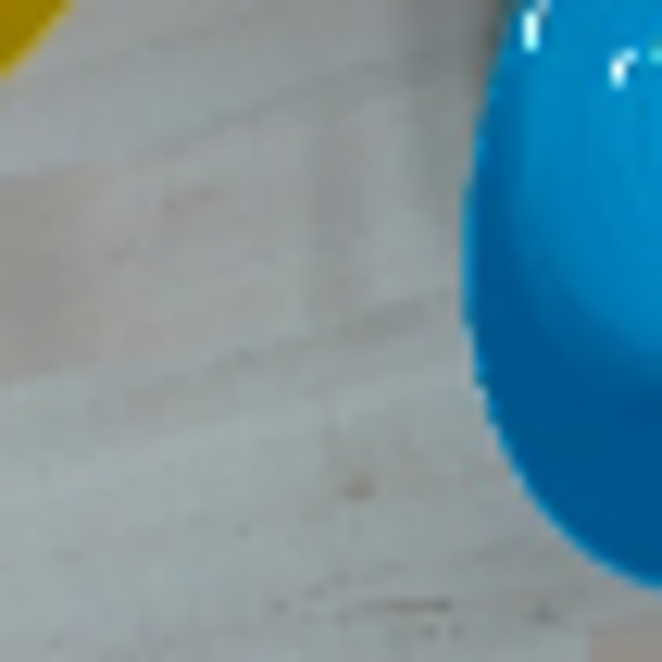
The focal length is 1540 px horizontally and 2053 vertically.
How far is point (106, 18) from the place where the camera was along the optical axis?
0.40 meters

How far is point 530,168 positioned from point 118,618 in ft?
0.50

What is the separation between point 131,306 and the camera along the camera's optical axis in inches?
16.56

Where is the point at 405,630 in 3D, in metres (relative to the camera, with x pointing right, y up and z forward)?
(0.022, -0.066, 0.452)

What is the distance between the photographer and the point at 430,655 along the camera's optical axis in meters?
0.45

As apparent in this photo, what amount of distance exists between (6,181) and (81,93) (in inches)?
1.07

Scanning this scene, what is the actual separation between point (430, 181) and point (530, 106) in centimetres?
3.0

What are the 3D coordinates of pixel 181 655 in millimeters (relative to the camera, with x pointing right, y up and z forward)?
(-44, -72, 453)

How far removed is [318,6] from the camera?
1.311 ft

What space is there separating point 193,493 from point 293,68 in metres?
0.10

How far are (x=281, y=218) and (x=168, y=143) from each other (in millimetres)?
33

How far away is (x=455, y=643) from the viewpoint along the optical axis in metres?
0.45

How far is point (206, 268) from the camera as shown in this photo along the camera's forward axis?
1.372 feet

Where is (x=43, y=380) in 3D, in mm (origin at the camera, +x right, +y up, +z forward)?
(-80, -10, 426)

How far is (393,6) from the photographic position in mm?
400

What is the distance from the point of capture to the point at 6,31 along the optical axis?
0.38 meters

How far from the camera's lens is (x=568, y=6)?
414mm
